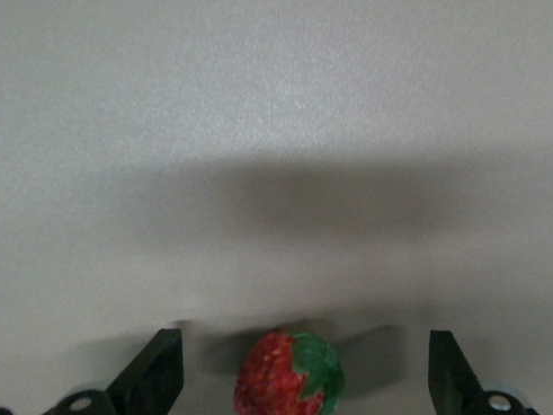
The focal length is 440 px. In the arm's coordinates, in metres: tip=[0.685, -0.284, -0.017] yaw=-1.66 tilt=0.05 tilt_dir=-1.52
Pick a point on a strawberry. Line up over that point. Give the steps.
Strawberry: at (287, 398)
Spot straight below the gripper: (306, 341)
Offset right in the picture ≈ -0.005 m
Offset up in the picture ≈ -0.002 m
Picture right, in the arm's axes = (cos(yaw), sin(yaw)) = (cos(-1.66), sin(-1.66)) = (-0.089, -0.996)
Picture up, in the arm's axes = (-sin(yaw), cos(yaw)) = (0.996, -0.089)
Move = offset right · picture right + offset up · picture up = -0.005 · (-0.089, -0.996) + (-0.002) · (0.996, -0.089) = (-0.002, 0.005) m
Target = tip + move = (0.685, -0.284) + (-0.002, 0.005) = (0.683, -0.279) m
Length of the move = √((-0.002)² + 0.005²) = 0.005 m
Lined up to begin with (within 0.02 m)? 0.005 < 0.02, so yes
